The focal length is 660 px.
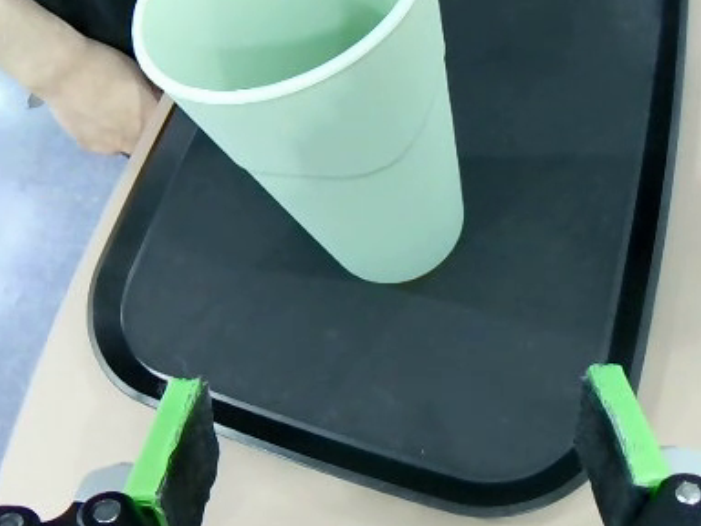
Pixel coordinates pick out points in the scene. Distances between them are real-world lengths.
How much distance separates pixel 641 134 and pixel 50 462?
341 millimetres

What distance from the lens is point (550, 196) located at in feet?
0.953

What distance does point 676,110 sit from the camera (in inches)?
10.84

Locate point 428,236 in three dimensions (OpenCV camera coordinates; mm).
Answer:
(31, -10, 262)

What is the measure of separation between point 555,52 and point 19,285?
1.539 meters

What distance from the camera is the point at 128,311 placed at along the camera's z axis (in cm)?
33.1

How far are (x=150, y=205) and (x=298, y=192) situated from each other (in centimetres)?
17.3

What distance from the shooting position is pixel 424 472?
0.858 feet

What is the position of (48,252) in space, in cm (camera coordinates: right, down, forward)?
(-75.1, -1.4, 153.2)

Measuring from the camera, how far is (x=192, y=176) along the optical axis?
13.83 inches

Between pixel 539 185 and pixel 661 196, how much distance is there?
5.7cm

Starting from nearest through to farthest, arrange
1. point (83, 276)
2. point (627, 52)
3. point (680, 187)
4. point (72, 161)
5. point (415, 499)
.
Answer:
point (415, 499) < point (680, 187) < point (627, 52) < point (83, 276) < point (72, 161)

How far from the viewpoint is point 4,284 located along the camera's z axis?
1540 mm

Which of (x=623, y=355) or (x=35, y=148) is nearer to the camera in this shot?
(x=623, y=355)

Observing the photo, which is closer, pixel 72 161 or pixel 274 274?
pixel 274 274

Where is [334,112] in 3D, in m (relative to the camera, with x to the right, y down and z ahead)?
(-0.004, -0.037, 0.162)

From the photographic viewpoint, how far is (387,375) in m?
0.282

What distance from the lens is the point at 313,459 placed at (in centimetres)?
26.5

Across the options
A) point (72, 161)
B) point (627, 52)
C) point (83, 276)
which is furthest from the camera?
point (72, 161)

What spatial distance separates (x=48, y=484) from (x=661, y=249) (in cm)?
31.8

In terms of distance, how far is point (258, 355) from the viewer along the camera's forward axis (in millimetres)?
302

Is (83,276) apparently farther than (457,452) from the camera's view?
Yes

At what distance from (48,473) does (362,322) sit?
18.7cm
